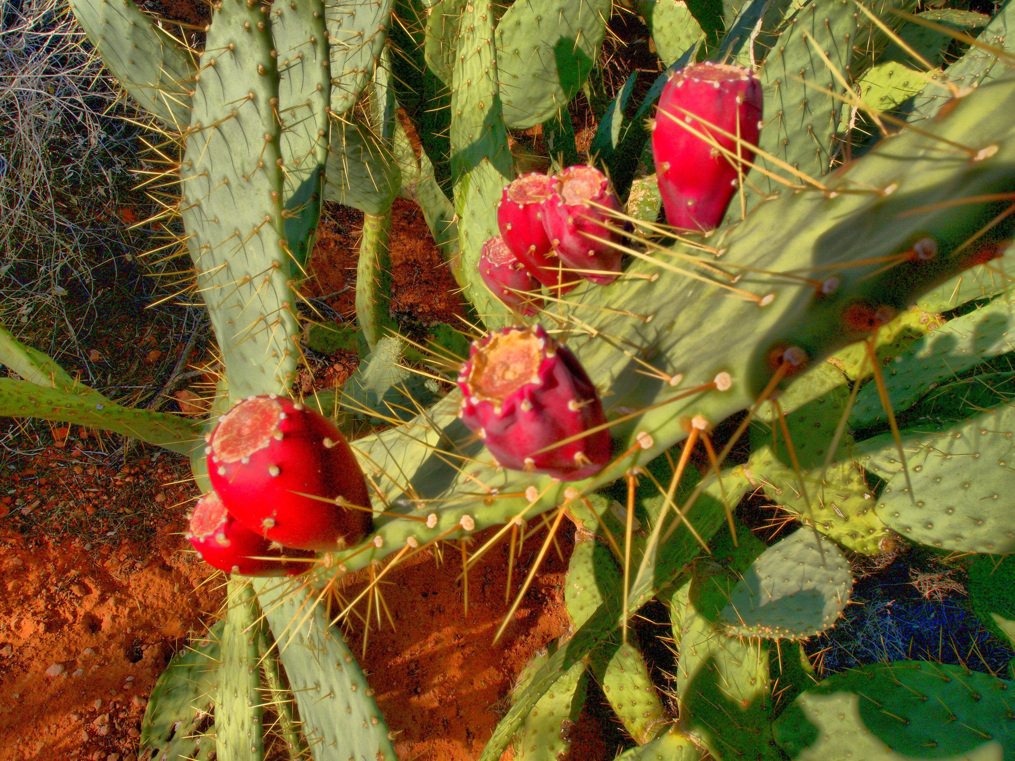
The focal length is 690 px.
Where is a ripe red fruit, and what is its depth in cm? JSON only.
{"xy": [694, 154], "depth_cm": 29.7}
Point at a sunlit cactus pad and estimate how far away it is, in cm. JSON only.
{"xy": [791, 589], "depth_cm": 44.0}
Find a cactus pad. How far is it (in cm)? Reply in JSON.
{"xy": [825, 500], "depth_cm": 45.6}
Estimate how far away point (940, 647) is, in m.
0.538
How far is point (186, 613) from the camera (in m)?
0.607
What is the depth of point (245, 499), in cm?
27.9
